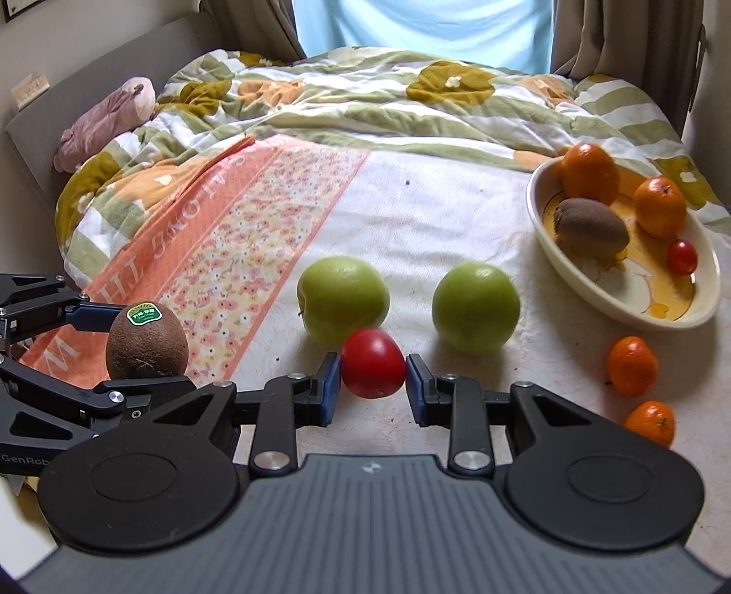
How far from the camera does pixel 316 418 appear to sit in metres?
0.094

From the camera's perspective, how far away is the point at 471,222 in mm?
276

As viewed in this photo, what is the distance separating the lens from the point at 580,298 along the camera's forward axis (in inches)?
8.54

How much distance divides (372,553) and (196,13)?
1.861 meters

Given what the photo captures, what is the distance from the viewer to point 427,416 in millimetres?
96

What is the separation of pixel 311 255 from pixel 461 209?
0.136 metres

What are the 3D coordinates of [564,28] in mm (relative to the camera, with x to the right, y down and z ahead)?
(692, -897, 805)

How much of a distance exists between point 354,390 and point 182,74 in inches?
56.24

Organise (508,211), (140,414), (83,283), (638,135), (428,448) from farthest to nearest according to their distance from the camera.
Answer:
1. (638,135)
2. (83,283)
3. (508,211)
4. (428,448)
5. (140,414)

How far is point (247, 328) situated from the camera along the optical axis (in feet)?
0.763

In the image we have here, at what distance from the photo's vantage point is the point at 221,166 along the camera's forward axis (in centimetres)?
37.0

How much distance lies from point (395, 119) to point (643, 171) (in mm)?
608

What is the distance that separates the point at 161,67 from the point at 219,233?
1.265 metres

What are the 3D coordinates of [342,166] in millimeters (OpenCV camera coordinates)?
(-28, -123, 350)

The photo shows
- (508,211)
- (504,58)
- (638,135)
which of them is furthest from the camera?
(504,58)

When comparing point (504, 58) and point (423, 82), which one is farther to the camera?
point (504, 58)

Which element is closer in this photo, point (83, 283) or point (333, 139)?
point (83, 283)

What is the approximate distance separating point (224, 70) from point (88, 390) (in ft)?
4.496

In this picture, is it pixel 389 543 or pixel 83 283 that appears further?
pixel 83 283

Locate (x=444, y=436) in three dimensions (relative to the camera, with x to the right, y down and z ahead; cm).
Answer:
(4.2, 8.7, 17.4)

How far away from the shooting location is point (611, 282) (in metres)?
0.216

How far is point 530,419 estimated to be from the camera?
6.9 centimetres

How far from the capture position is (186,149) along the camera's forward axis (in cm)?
83.4
